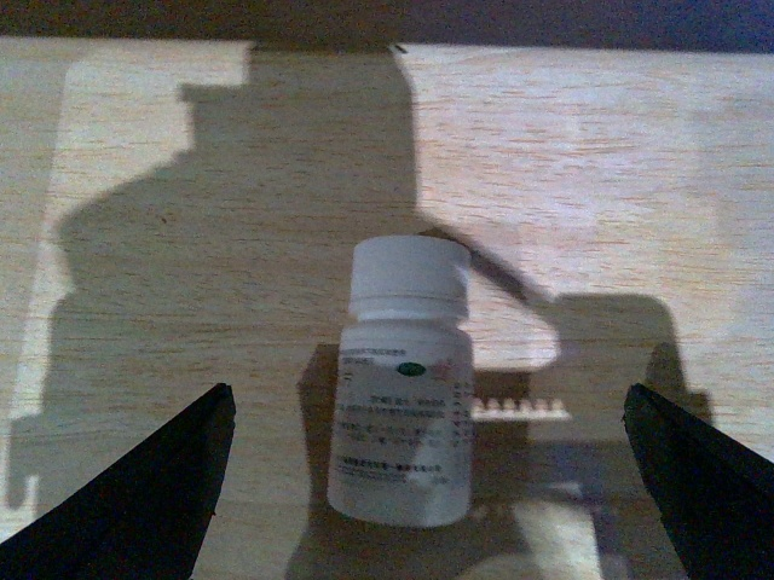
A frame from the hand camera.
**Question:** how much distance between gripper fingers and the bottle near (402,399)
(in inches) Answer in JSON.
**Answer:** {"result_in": 0.3}

